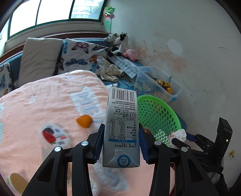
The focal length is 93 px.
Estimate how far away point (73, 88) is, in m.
0.35
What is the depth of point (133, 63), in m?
1.03
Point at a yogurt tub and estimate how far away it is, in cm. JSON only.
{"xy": [54, 134], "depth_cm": 17.2}
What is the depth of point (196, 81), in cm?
63.4
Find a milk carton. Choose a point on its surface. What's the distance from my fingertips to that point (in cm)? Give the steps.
Where the fingertips would meet: pixel (120, 126), depth ≈ 13.1 cm
Milk carton: pixel (121, 128), depth ≈ 10.2 cm
Ahead = object depth - fingertip depth = 10.2 - 13.1 = -2.9 cm
Right of the fingertips ≈ 0.2 cm
Down from the fingertips ≈ -0.6 cm
Distance = √(ahead² + right² + down²) = √((-2.9)² + 0.2² + (-0.6)²) = 3.0 cm
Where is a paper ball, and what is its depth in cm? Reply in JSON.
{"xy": [177, 134], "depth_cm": 18.8}
